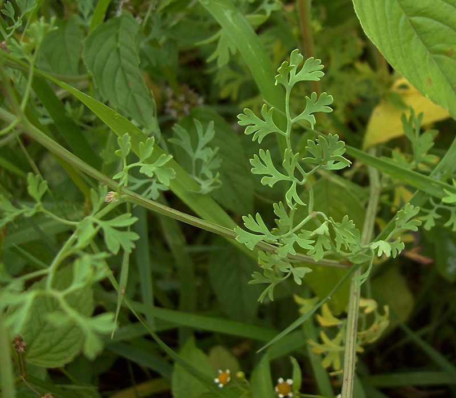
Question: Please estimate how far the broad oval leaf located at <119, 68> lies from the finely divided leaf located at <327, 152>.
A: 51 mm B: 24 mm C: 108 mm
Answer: C

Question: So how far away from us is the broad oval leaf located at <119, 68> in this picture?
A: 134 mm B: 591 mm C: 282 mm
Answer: C

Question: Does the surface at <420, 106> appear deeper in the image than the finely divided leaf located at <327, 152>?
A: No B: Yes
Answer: B

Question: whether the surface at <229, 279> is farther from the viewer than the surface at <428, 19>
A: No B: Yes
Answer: B

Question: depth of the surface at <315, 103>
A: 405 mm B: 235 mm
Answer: B

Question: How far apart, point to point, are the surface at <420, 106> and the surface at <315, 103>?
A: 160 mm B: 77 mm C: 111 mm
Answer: A

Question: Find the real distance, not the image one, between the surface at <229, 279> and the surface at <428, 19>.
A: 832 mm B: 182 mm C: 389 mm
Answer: B

